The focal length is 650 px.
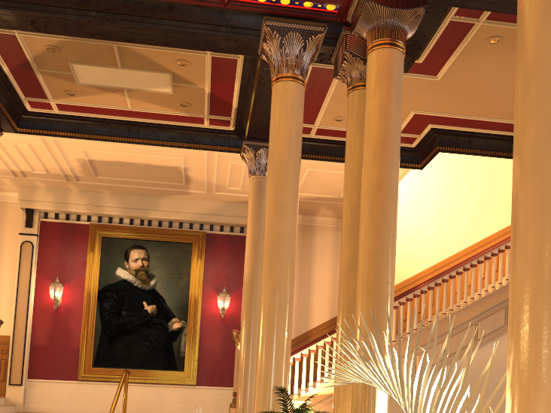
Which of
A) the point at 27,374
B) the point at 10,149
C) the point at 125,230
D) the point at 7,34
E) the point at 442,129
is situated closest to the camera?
the point at 7,34

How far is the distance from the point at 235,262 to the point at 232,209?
118 centimetres

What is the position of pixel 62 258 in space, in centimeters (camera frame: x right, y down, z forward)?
(-463, 114, 1450)

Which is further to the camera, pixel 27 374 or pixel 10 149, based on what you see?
pixel 27 374

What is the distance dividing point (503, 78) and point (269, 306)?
177 inches

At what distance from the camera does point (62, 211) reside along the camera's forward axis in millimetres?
14598

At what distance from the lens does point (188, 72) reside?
9126mm

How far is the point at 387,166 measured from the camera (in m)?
6.23

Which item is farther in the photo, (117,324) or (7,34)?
(117,324)

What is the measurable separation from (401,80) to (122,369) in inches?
386

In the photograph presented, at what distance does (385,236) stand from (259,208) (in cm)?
433

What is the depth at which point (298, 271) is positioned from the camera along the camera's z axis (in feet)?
50.1

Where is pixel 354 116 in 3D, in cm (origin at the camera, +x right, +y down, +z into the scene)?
(82, -92, 730)

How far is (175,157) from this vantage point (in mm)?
12362

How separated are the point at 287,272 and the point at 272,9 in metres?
2.86

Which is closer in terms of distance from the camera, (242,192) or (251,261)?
(251,261)

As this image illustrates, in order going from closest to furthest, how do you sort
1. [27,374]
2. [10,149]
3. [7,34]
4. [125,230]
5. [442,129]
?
[7,34] < [442,129] < [10,149] < [27,374] < [125,230]

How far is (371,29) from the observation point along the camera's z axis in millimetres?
6682

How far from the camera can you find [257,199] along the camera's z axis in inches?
402

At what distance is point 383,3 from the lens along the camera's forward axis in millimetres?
6524

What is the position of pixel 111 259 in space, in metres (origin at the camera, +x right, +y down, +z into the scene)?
(-3.61, 1.16, 14.60)

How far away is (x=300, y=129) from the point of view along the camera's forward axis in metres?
7.21

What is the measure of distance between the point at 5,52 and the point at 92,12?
2.02 metres
